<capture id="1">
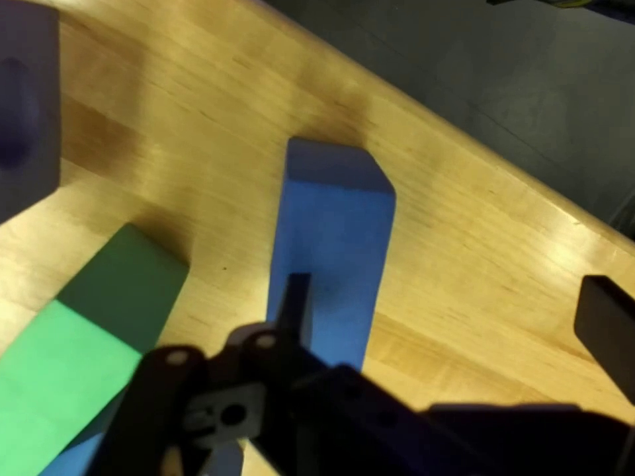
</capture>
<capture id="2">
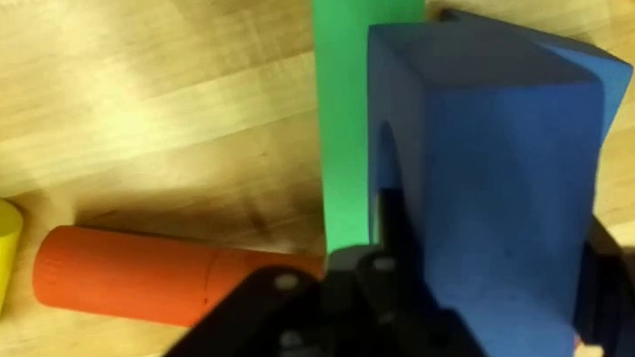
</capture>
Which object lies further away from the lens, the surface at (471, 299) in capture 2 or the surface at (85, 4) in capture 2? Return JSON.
{"value": "surface at (85, 4) in capture 2"}

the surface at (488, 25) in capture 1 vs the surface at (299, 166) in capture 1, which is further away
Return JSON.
{"value": "surface at (488, 25) in capture 1"}

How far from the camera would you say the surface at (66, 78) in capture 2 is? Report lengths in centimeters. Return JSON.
{"value_cm": 29.1}

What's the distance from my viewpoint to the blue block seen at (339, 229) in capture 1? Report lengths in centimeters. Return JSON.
{"value_cm": 15.6}

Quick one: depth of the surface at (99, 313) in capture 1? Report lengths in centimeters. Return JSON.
{"value_cm": 17.2}

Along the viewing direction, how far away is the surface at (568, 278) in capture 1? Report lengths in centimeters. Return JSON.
{"value_cm": 25.2}

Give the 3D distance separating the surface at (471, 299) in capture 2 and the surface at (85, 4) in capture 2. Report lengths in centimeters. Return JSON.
{"value_cm": 21.6}

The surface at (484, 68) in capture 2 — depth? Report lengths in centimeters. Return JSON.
{"value_cm": 13.8}

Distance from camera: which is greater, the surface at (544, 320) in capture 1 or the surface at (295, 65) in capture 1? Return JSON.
{"value": "surface at (544, 320) in capture 1"}

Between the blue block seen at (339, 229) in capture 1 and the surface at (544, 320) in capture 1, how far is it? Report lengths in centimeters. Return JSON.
{"value_cm": 16.6}

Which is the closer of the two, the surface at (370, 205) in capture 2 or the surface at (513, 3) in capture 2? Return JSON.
{"value": "surface at (370, 205) in capture 2"}

